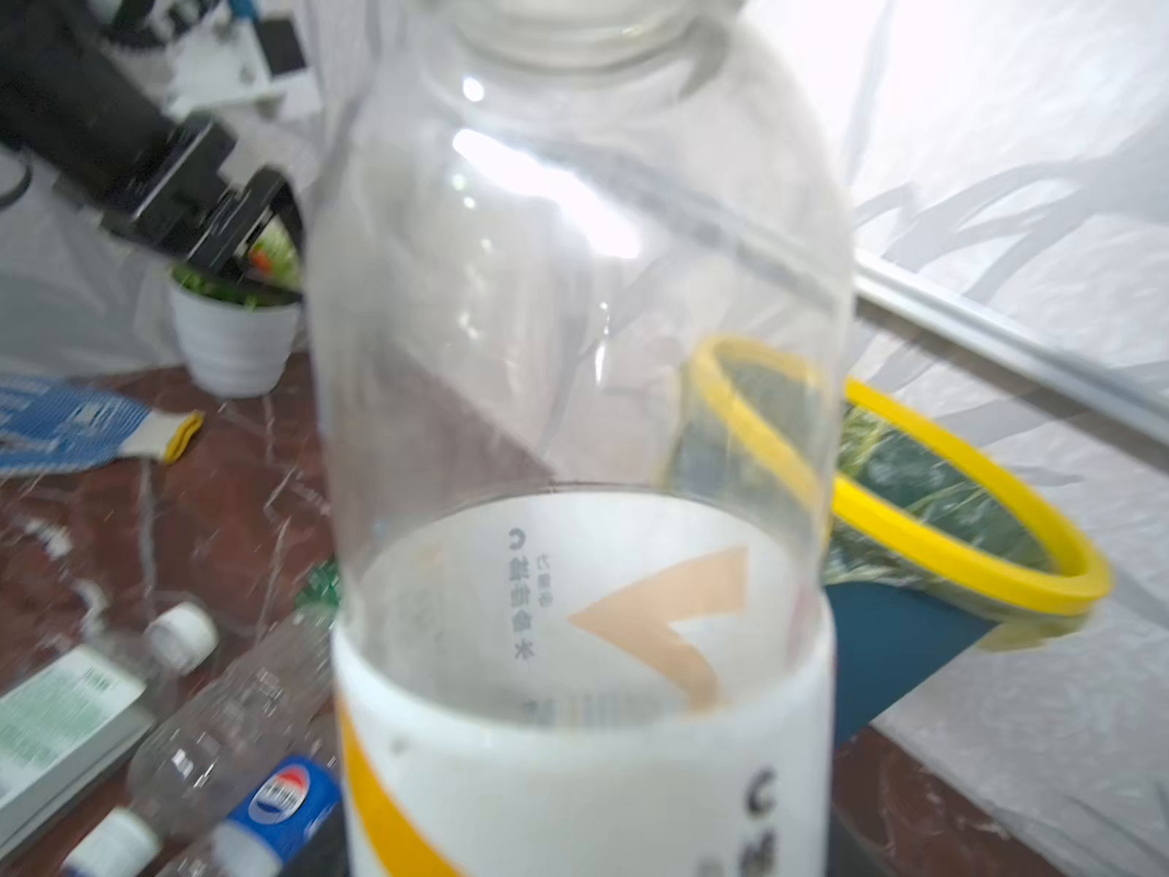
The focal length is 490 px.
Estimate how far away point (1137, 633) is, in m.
0.456
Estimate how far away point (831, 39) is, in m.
0.469
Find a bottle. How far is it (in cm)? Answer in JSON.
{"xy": [209, 753], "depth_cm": 27.2}
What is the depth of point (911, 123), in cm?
45.3
